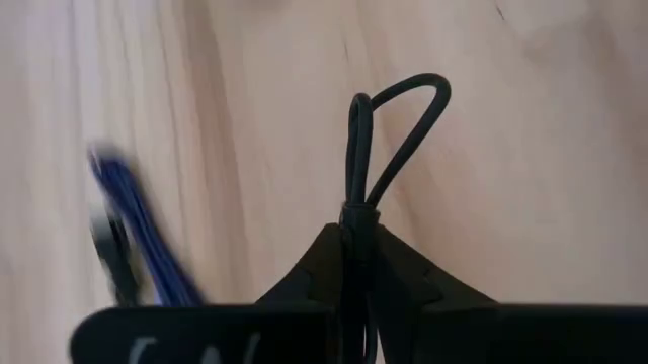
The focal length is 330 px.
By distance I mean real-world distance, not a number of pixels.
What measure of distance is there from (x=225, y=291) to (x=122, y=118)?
173 mm

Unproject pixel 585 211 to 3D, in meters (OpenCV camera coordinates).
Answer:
(0.143, 0.015, 0.179)

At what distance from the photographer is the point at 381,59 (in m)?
0.222

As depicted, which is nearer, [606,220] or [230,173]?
[606,220]

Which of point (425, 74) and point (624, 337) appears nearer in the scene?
point (624, 337)

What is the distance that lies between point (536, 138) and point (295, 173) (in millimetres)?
151

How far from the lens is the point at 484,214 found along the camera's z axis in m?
0.193

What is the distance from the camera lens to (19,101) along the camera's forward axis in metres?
0.312

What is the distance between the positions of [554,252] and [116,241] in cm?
28.8

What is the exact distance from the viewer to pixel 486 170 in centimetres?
19.6

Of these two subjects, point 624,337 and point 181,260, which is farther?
point 181,260

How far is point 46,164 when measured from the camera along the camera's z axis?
0.958ft

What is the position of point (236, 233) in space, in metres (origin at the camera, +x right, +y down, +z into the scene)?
(-0.064, 0.034, 0.233)

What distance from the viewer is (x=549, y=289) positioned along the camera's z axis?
0.588ft

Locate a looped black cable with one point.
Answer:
(390, 143)

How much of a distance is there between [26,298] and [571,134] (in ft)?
1.396

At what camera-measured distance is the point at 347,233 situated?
9.6 centimetres

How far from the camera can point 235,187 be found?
0.782 feet
